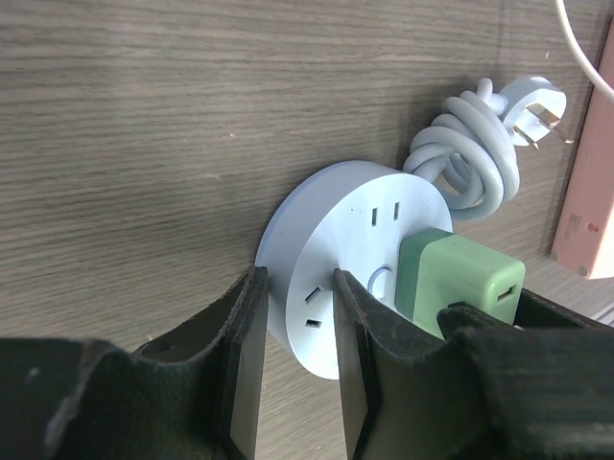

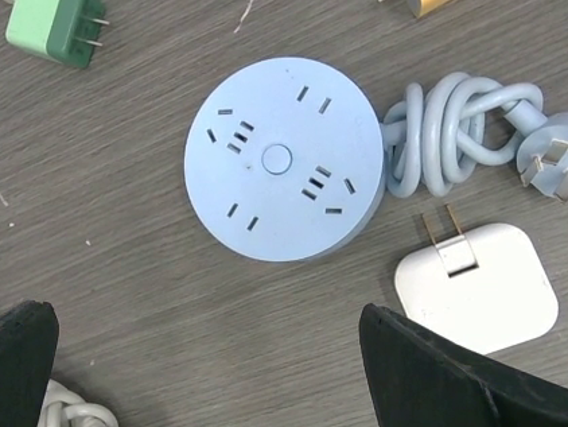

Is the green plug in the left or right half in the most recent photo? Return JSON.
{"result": "left"}

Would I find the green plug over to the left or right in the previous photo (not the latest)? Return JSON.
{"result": "right"}

